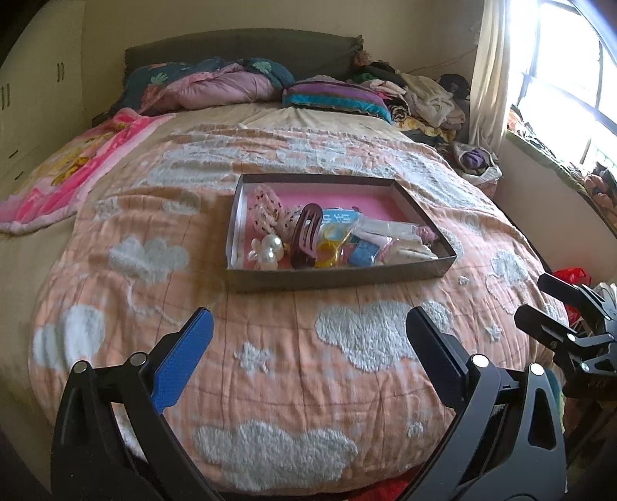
depth to the spot at (274, 296)	25.9 centimeters
range to the spot at (124, 253)	27.1 centimeters
lens-to-spot at (183, 413) distance	15.6 centimeters
the spot at (282, 162) observed depth	52.8 centimeters
